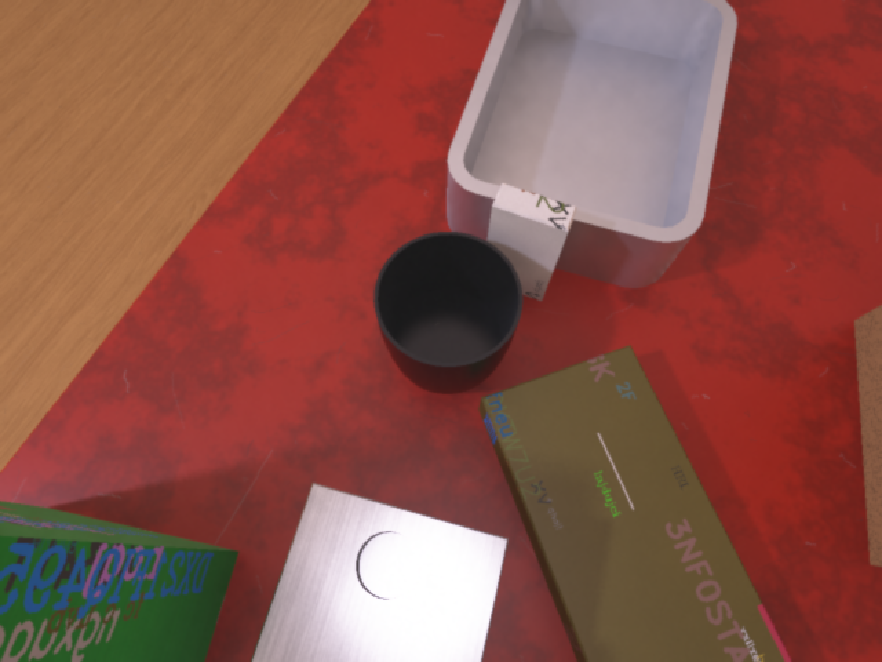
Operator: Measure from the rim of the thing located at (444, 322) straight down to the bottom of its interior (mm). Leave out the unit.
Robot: 44
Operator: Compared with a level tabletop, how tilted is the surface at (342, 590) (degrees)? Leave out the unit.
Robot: 0
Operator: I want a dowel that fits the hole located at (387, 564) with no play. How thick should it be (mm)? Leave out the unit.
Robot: 19
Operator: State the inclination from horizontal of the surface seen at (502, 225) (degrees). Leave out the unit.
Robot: 90
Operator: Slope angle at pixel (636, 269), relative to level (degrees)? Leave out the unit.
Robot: 90
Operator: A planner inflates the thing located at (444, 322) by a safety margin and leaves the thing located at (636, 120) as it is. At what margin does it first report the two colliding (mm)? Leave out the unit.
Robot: 24
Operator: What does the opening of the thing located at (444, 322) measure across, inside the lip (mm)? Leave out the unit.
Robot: 54
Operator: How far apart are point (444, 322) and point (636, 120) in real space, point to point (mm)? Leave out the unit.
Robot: 154
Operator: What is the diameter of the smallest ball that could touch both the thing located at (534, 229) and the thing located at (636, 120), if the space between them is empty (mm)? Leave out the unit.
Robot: 6
